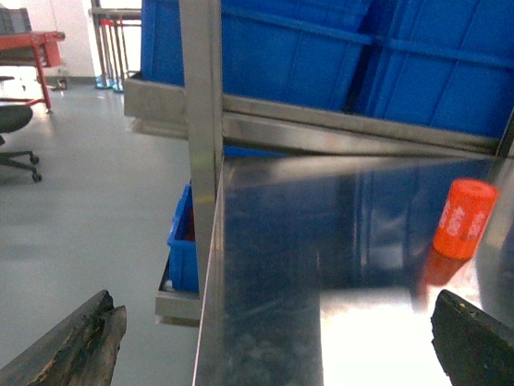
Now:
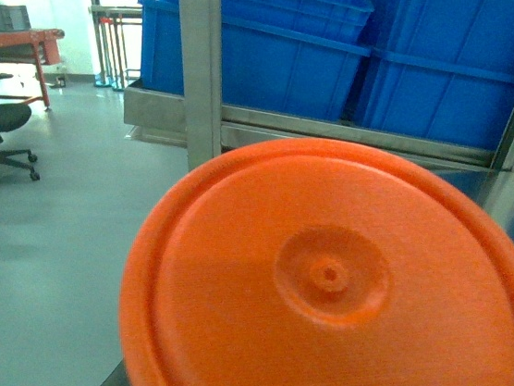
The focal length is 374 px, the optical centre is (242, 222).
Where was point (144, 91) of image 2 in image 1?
[144, 82]
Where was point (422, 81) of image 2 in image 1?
[426, 69]
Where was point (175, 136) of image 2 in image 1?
[175, 128]
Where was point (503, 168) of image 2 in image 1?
[509, 155]
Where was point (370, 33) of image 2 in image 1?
[371, 21]
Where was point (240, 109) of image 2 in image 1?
[242, 100]
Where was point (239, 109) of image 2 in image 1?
[241, 100]
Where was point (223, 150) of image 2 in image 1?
[224, 141]
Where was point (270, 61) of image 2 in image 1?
[271, 51]
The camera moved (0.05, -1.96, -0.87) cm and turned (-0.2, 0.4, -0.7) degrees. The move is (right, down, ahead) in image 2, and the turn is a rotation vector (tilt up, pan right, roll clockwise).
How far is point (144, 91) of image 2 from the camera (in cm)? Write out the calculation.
In image 1: (144, 82)
Lens distortion: small
With the camera's turn undone = (144, 82) rotated by (0.2, -0.4, 0.7) degrees = (143, 79)
Disparity in y = 79 - 91 = -12 px
Pixels from centre = 79 - 222 = -143 px
Depth = (focal length * move down - pixels from centre * move ahead) / disparity = (374 * (-1.96) - (-143) * (-0.87)) / (-12) = (-733.04 - 124.41) / (-12) = -857.45 / (-12) = 71.5 cm
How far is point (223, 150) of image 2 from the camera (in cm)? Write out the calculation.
In image 1: (224, 141)
Lens distortion: small
With the camera's turn undone = (224, 141) rotated by (0.2, -0.4, 0.7) degrees = (222, 139)
Disparity in y = 139 - 150 = -11 px
Pixels from centre = 139 - 222 = -83 px
Depth = (focal length * move down - pixels from centre * move ahead) / disparity = (374 * (-1.96) - (-83) * (-0.87)) / (-11) = (-733.04 - 72.21) / (-11) = -805.25 / (-11) = 73.2 cm
